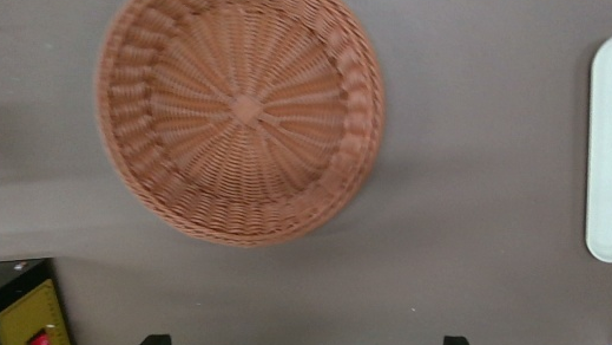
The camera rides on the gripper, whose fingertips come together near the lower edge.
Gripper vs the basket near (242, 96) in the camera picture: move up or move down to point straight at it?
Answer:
up
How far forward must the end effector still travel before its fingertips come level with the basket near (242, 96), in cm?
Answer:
36.6
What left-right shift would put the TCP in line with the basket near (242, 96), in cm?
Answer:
10.0 left
